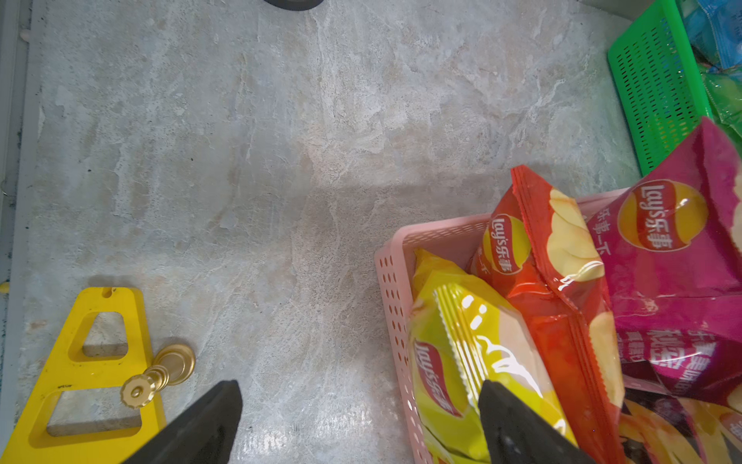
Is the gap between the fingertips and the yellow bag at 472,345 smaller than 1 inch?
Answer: no
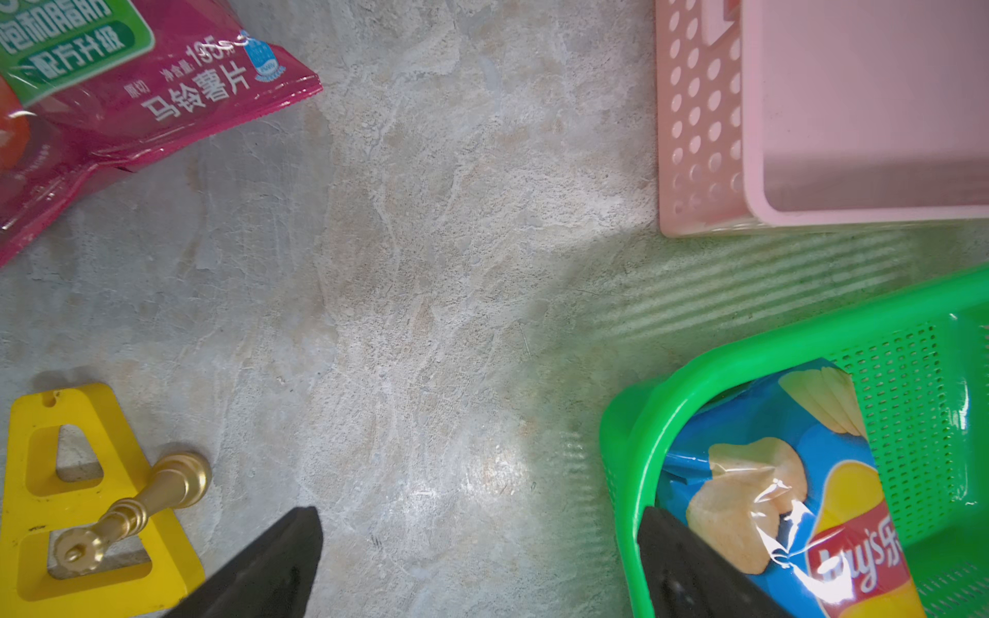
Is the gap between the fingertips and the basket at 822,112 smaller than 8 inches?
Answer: no
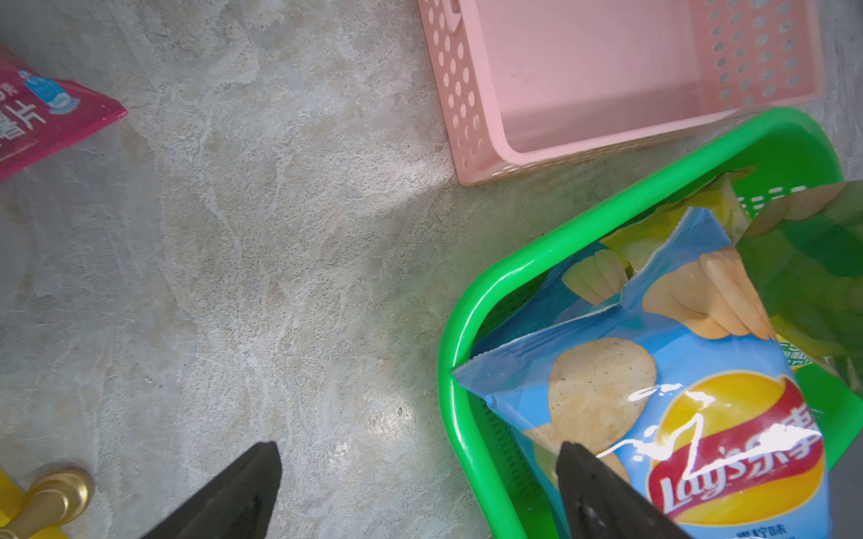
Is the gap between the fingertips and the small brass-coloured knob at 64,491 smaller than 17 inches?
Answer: yes
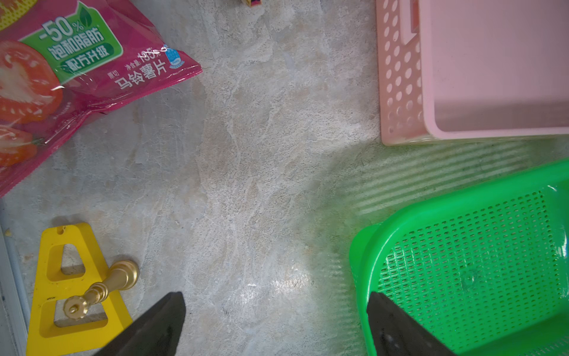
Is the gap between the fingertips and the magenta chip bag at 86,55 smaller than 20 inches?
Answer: yes
